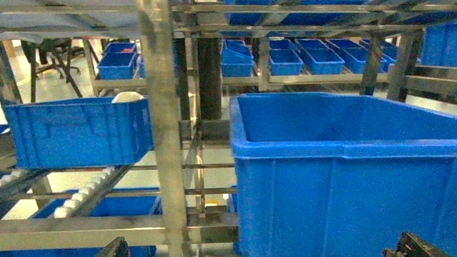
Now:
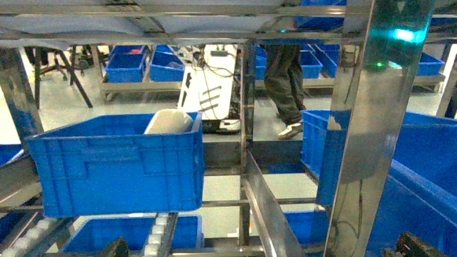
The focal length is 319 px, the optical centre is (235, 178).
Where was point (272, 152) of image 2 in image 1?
[220, 130]
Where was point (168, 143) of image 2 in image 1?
[109, 110]
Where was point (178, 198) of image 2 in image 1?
[119, 153]
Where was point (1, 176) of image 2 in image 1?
out of view
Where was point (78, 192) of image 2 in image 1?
[42, 148]
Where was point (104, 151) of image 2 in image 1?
[61, 116]
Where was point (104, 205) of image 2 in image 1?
[63, 159]
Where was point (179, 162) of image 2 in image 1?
[118, 125]
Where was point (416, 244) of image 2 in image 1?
on the gripper
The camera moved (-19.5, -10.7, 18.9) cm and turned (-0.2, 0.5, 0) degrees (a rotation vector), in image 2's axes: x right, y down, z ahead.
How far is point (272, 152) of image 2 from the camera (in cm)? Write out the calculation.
Match in image 1: (220, 130)
Lens distortion: small
Corrected for the turn = (220, 130) rotated by (0.2, -0.5, 0) degrees = (217, 129)
Disparity in x = 217 - 272 = -55 px
Pixels from centre = 217 - 235 = -18 px
Depth = (focal length * move right - pixels from centre * move ahead) / disparity = (319 * (-19.5) - (-18) * 18.9) / (-55) = (-6220.5 - (-340.2)) / (-55) = -5880.3 / (-55) = 106.9 cm
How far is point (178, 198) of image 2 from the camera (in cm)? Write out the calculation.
Match in image 1: (119, 153)
Lens distortion: small
Corrected for the turn = (119, 153) rotated by (0.2, -0.5, 0) degrees = (116, 152)
Disparity in x = 116 - 178 = -62 px
Pixels from centre = 116 - 235 = -119 px
Depth = (focal length * move right - pixels from centre * move ahead) / disparity = (319 * (-19.5) - (-119) * 18.9) / (-62) = (-6220.5 - (-2249.1)) / (-62) = -3971.4 / (-62) = 64.1 cm
